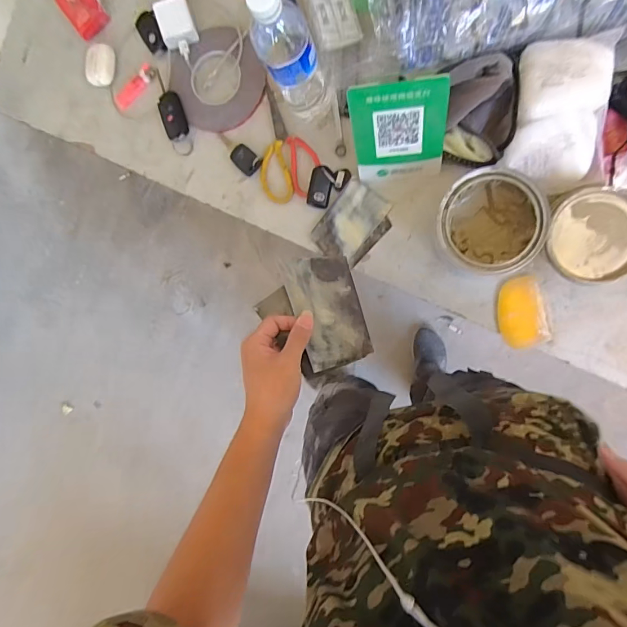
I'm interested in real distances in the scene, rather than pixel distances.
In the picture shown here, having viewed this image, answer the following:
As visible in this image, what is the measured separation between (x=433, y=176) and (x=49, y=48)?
0.654 m

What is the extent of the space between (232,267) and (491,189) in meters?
1.006

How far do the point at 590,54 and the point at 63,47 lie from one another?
770mm

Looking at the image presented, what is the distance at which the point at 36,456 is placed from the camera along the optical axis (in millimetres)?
1511

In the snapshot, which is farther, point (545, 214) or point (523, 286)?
point (523, 286)

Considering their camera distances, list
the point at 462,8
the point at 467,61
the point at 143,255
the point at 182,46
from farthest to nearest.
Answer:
the point at 143,255, the point at 182,46, the point at 467,61, the point at 462,8

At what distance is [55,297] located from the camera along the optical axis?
150.0 cm

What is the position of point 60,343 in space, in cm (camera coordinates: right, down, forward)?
(-87.6, 10.7, 147.0)

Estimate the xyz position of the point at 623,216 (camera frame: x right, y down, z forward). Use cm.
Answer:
(38.6, -12.0, 49.6)

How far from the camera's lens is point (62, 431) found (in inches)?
57.58

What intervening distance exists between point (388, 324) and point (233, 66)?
843 millimetres

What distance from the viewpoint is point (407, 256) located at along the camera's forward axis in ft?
1.970

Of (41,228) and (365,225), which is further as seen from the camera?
(41,228)

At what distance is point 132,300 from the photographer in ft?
4.722

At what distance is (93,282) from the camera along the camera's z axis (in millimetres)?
1438

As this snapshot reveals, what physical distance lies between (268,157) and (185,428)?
1.101 m

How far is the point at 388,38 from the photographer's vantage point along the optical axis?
478 mm

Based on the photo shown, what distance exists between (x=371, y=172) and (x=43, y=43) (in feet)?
1.923

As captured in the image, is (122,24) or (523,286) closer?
(523,286)

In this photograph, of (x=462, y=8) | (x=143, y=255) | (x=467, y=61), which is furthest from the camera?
(x=143, y=255)

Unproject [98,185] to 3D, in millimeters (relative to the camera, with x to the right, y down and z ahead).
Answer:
(-721, -429, 1437)

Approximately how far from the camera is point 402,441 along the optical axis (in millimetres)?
471

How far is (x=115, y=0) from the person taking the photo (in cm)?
68.1
